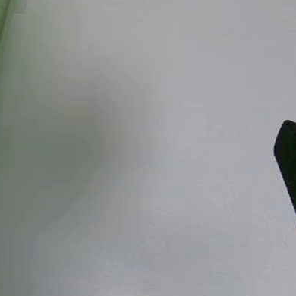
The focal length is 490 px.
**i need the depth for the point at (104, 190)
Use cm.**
27.8 cm

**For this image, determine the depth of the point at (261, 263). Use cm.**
28.5 cm

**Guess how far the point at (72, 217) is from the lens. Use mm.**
272 mm

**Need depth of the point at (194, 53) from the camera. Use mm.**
300 mm

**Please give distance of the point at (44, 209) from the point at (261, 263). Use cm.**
12.2 cm

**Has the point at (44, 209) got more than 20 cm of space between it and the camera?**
yes

